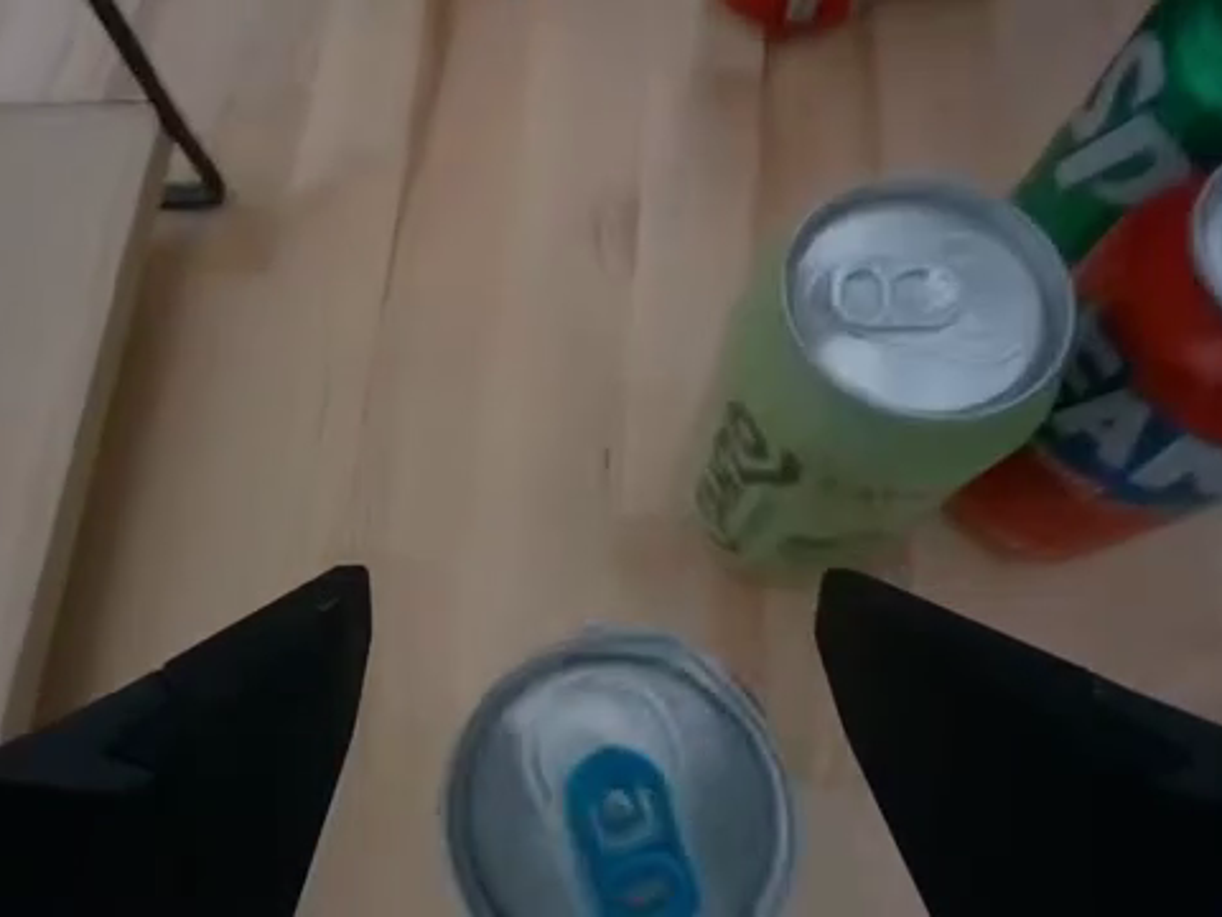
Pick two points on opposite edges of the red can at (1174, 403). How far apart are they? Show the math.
True size ~ 6.3 cm
Endpoints: (1107, 241), (1216, 502)
Size in pixels = sqrt((1216 - 1107)**2 + (502 - 241)**2) = 283 px
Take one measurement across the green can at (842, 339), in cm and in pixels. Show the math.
True size ~ 5.9 cm
Endpoints: (780, 258), (955, 487)
Size in pixels = sqrt((955 - 780)**2 + (487 - 258)**2) = 288 px
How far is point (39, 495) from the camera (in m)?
0.241
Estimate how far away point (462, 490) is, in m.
0.278
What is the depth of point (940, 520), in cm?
26.3
